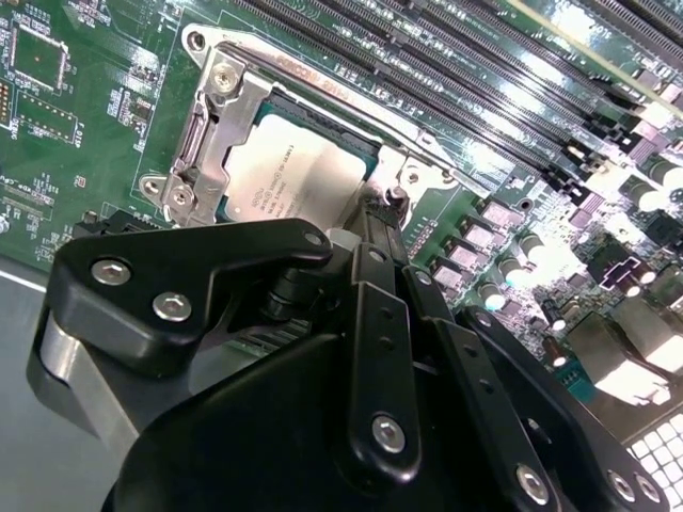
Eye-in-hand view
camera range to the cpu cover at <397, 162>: 0.143 m.
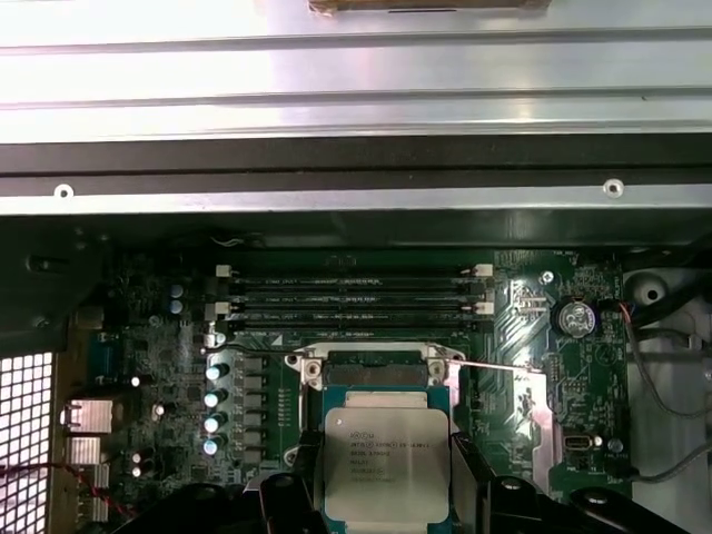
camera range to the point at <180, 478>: 0.250 m.
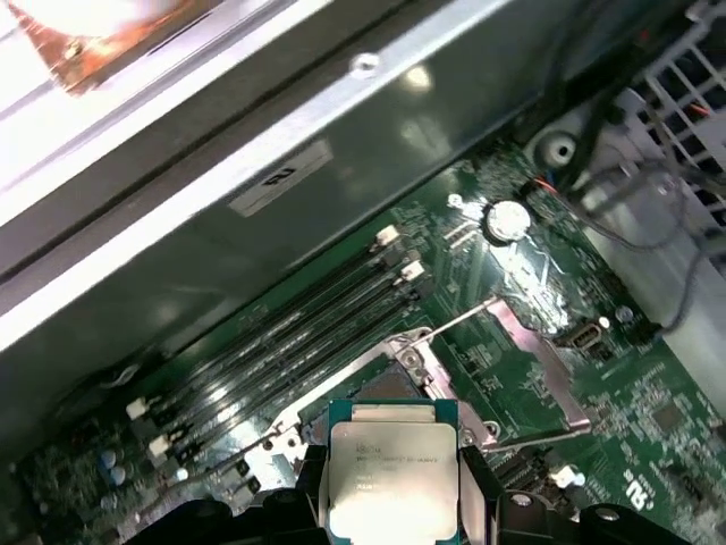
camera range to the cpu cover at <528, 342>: 0.170 m.
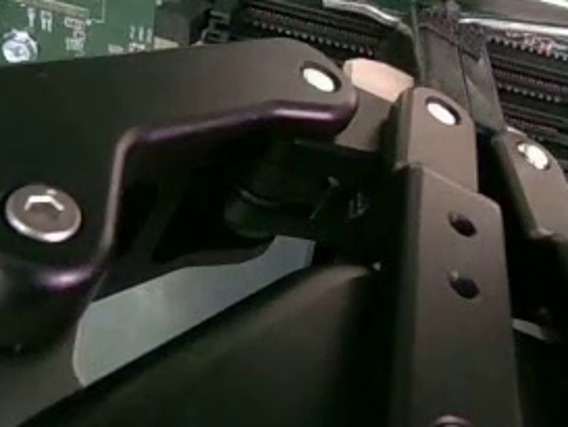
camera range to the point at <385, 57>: 0.149 m.
